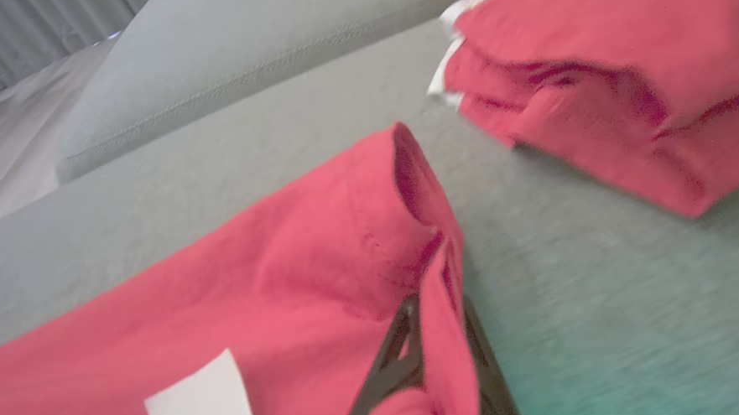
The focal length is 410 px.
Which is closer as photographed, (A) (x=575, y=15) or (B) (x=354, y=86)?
(A) (x=575, y=15)

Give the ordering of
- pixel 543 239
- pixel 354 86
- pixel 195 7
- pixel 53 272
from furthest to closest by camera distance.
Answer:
pixel 195 7
pixel 354 86
pixel 53 272
pixel 543 239

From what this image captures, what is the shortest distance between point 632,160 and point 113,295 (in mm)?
182

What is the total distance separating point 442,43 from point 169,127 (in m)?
0.361

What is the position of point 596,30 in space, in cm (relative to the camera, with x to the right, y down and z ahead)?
(6.7, -5.2, 12.2)

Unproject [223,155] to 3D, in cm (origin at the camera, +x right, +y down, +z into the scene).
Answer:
(-7.8, -2.7, 24.4)

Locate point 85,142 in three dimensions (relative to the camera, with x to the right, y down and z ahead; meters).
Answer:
(-0.321, -0.071, 0.531)

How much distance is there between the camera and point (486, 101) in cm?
18.2

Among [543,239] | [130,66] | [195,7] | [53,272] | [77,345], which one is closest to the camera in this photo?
[543,239]

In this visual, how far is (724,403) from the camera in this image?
75 millimetres

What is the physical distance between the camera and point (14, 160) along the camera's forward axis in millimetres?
1929

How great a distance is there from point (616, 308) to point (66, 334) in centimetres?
18.3

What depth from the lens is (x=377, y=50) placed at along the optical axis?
30.4 cm

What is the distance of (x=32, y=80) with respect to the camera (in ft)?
10.627

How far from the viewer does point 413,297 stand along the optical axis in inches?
3.92

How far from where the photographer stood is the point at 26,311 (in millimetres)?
193

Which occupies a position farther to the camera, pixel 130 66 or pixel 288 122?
pixel 130 66

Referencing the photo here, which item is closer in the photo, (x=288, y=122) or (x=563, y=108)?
(x=563, y=108)

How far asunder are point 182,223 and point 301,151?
0.063 m

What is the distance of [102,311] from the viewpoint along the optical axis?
0.156m

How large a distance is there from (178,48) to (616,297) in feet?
1.989

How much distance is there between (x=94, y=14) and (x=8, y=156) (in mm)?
1746

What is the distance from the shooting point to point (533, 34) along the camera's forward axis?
6.30 inches
